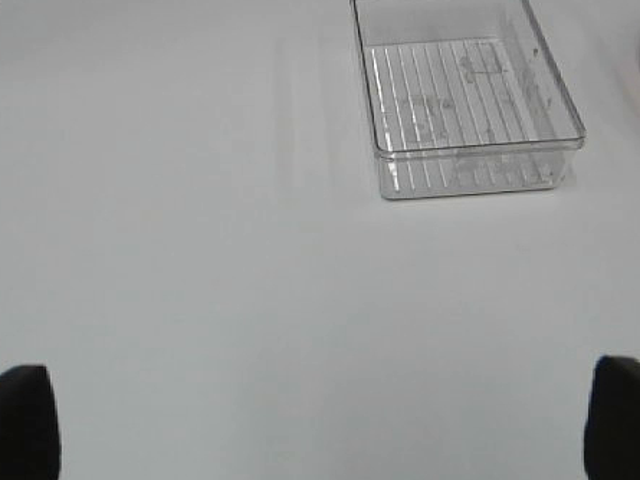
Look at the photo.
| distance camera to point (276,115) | 21 inches |
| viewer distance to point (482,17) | 23 inches |
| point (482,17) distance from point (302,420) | 15 inches |
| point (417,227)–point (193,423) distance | 7 inches |
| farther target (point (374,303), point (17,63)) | point (17,63) |
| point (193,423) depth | 15 inches |
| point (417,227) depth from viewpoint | 18 inches |
